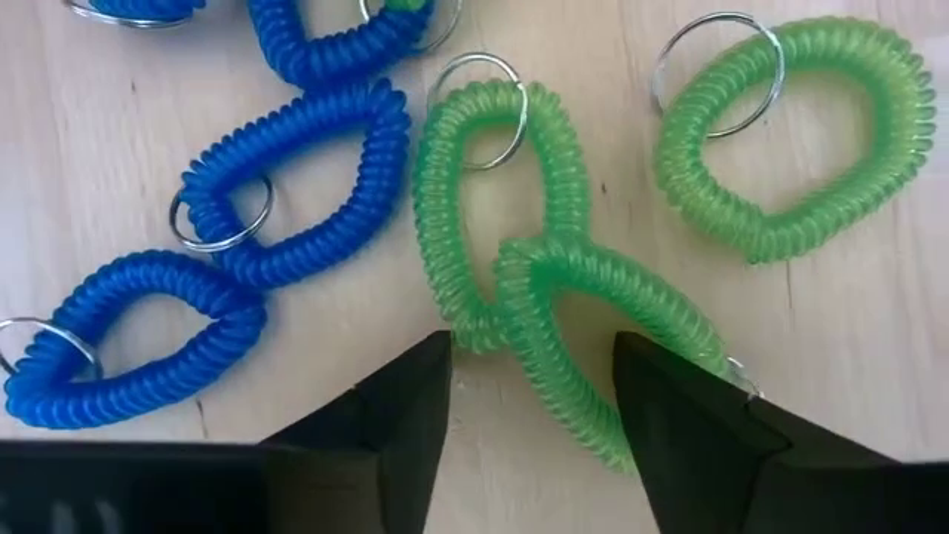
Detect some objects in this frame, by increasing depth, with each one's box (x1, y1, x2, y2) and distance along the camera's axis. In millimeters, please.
- green spiral wristband keychain: [412, 53, 741, 473], 98 mm
- green spiral wristband keychain: [654, 12, 936, 263], 101 mm
- blue spiral wristband keychain: [0, 0, 461, 429], 110 mm

